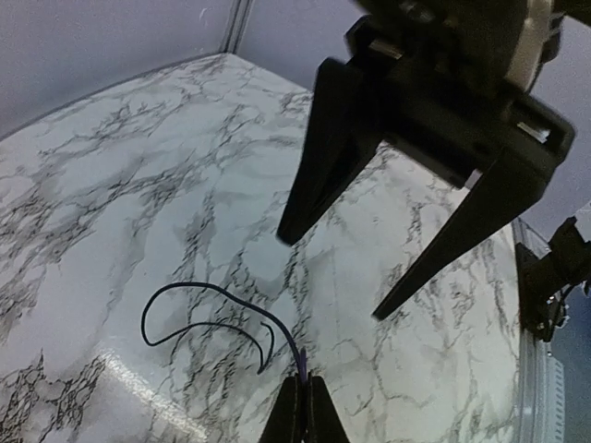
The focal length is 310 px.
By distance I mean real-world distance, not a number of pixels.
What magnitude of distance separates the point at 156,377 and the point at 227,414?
2.27 inches

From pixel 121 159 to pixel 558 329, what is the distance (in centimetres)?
68.5

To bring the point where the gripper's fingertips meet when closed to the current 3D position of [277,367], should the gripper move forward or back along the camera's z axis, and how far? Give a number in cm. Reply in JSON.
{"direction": "forward", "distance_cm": 13.4}

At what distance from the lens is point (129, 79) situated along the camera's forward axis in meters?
0.419

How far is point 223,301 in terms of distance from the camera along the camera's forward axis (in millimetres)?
250

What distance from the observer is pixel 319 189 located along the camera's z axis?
0.128m

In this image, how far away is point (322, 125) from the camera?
0.116 metres

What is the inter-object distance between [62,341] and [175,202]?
6.78 inches

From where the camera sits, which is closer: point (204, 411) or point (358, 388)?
point (204, 411)

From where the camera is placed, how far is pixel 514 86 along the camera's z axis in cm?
8.5

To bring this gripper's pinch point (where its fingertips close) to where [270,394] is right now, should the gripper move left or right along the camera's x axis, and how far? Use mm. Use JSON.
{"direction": "left", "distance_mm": 24}

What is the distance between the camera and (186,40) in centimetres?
51.1

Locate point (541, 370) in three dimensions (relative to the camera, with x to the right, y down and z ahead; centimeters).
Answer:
(33.3, 19.8, 31.1)

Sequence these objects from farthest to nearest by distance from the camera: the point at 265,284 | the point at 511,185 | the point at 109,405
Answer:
the point at 265,284, the point at 109,405, the point at 511,185

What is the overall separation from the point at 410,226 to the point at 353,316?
0.175 metres

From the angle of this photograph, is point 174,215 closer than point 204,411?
No

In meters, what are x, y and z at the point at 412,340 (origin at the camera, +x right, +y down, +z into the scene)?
(0.111, 0.112, 0.284)

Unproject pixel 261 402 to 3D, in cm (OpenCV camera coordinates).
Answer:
(-2.9, 13.0, 20.5)

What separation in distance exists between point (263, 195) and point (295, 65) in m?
0.410

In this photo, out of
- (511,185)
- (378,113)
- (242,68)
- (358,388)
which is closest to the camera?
(511,185)

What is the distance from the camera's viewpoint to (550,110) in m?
0.082

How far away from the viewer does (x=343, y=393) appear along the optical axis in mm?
229

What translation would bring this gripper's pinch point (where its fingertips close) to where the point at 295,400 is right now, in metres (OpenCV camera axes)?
(-0.003, -0.007, -0.018)

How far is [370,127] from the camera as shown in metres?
0.126

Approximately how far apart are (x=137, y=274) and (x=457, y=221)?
0.240 m

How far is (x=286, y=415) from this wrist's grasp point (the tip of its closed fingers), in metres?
0.026

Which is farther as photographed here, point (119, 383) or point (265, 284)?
point (265, 284)
